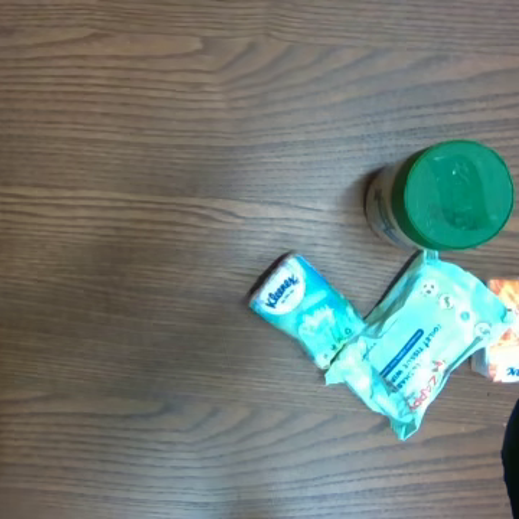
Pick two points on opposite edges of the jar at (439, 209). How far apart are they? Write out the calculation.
Real size ≈ 6.1 cm
Endpoints: (435, 145), (443, 250)
Apparent size = √((443 − 435)² + (250 − 145)²) = 105 px
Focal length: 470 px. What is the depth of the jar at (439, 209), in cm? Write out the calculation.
Depth = focal length × real size / apparent size = 470 × 6.1 / 105 = 27.3 cm
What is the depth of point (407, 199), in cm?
27.3
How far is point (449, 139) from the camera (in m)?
0.35
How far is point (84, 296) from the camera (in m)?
0.37
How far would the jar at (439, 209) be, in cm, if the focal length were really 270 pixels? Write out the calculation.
Depth = focal length × real size / apparent size = 270 × 6.1 / 105 = 15.7 cm
